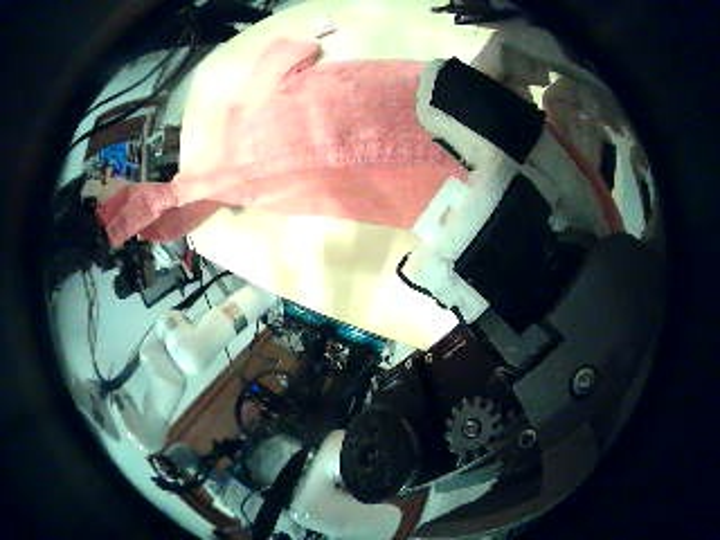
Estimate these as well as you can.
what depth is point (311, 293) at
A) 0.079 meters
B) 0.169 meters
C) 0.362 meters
C)
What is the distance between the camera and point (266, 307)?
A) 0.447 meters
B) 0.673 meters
A)
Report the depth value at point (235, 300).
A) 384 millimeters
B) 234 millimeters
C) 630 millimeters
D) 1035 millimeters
A)
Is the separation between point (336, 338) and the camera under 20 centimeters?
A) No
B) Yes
A)
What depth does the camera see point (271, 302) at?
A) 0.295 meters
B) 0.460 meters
B)
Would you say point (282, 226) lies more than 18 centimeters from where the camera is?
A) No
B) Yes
B)
